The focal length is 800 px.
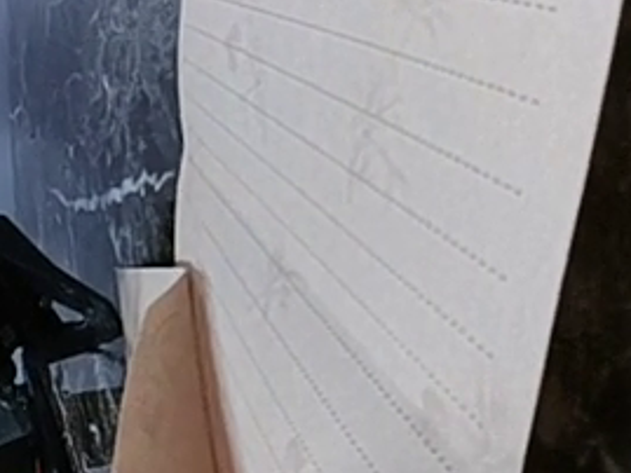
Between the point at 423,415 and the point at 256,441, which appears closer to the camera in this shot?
the point at 423,415

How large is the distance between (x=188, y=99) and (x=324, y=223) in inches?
2.86

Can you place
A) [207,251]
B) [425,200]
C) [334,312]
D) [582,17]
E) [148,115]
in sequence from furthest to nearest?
[148,115] → [207,251] → [334,312] → [425,200] → [582,17]

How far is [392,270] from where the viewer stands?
0.108 metres

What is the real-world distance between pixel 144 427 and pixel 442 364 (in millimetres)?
102

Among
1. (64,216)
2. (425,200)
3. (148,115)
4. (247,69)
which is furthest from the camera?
(64,216)

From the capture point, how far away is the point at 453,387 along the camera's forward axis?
0.317 ft

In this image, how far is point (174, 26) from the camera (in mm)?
192

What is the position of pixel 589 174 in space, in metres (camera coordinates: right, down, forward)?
(0.026, -0.006, 0.074)

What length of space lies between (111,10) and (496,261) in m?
0.207

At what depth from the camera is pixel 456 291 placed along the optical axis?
95mm

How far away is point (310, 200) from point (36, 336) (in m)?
0.221

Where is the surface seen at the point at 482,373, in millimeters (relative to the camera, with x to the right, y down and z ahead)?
(19, 16, 92)

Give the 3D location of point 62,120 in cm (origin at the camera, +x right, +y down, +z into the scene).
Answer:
(-12.2, -5.7, 37.4)

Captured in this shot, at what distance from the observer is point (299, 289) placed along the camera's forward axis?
0.450 feet

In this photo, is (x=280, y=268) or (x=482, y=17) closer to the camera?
(x=482, y=17)

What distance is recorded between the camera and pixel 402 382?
108 millimetres

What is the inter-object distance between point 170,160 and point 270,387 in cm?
7.9

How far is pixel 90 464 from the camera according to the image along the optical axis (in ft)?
1.333

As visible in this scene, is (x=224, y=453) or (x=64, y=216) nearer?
(x=224, y=453)

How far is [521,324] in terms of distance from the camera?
0.084m

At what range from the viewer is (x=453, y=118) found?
93 mm

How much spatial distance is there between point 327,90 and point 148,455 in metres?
0.099
